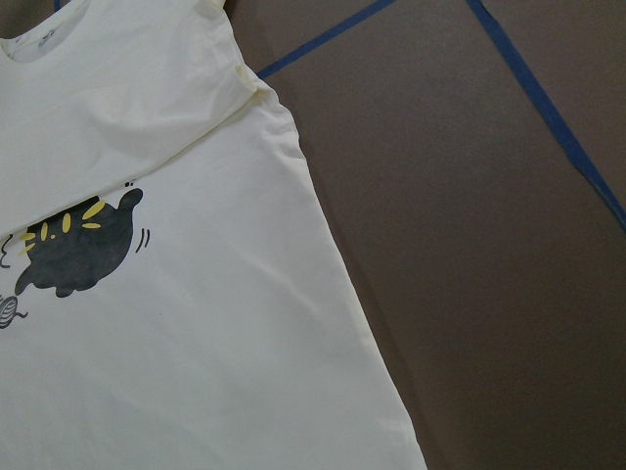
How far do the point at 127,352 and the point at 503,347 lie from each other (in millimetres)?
272

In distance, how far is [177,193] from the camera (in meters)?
0.384

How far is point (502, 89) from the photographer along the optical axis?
0.303 m

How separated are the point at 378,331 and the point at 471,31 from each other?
22.3 cm

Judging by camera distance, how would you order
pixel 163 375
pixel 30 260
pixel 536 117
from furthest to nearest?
pixel 30 260
pixel 163 375
pixel 536 117

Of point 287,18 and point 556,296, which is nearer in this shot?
point 556,296

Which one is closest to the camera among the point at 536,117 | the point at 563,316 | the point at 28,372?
the point at 563,316

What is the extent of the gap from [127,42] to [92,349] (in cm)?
31.9

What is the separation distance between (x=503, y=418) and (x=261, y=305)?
167 millimetres

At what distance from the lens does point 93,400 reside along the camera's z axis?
1.156ft

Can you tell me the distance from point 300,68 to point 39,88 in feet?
1.115

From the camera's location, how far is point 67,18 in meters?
0.545

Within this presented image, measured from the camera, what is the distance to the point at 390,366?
0.910 ft

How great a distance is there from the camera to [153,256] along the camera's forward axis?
37.3 centimetres

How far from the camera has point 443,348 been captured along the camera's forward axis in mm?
269

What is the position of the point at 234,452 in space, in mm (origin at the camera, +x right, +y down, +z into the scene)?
(-52, 144, 297)

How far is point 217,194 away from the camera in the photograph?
14.44 inches

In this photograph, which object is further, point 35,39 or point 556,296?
point 35,39

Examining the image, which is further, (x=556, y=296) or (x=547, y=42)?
(x=547, y=42)

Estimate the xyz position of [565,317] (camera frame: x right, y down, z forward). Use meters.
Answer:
(0.139, 0.046, 0.249)

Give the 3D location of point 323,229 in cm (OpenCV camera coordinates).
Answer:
(0.6, -0.3, 32.1)

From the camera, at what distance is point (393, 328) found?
0.284 meters

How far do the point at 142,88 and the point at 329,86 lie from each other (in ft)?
0.669
